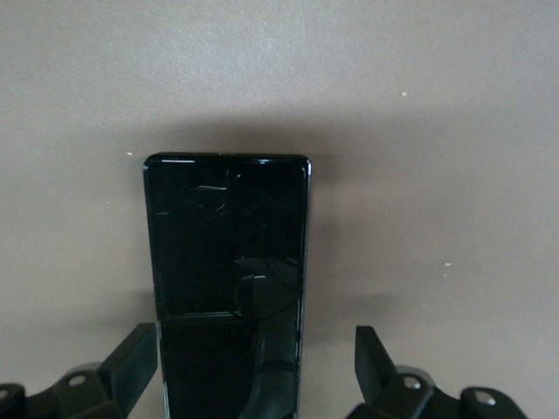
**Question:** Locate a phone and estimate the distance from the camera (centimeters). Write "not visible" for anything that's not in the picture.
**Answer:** (230, 262), 14.9 centimetres

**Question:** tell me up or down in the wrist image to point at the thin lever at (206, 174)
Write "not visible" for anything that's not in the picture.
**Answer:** not visible

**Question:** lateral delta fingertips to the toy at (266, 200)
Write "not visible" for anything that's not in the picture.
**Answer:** not visible

